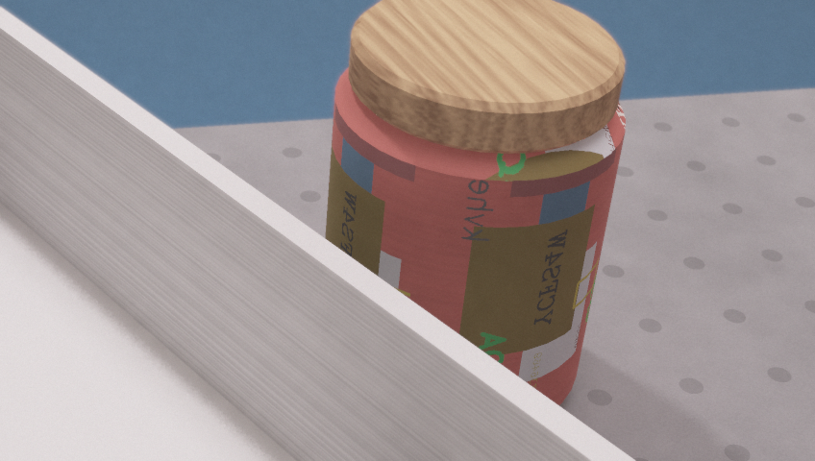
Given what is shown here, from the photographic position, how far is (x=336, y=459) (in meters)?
0.386

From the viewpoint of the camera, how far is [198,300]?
16.33 inches

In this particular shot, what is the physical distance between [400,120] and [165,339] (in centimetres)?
11.9

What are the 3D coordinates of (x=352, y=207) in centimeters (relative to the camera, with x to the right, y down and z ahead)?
(-1.5, -0.6, 39.1)

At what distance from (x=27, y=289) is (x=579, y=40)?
197 mm

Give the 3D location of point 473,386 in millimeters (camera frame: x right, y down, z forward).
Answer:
(15, 36, 330)

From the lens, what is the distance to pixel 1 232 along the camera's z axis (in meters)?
0.484

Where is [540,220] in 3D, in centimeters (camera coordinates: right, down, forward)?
(3.5, -0.3, 37.5)

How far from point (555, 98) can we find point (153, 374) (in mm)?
154

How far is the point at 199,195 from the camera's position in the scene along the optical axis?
0.395m

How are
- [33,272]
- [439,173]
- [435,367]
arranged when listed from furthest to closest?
[33,272], [439,173], [435,367]

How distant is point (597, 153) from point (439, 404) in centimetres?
8.4

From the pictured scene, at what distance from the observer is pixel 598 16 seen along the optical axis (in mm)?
2421

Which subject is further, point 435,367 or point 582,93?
point 582,93

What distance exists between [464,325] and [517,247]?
2.9cm

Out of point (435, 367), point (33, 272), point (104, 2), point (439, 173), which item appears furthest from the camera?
point (104, 2)

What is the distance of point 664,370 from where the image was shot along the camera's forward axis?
458mm

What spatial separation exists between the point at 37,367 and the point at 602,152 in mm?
181

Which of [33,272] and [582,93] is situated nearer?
[582,93]

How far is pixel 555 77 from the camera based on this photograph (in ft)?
1.222

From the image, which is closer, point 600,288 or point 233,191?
point 233,191

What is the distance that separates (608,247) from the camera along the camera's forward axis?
51.5 centimetres

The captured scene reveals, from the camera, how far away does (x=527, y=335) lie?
398 millimetres
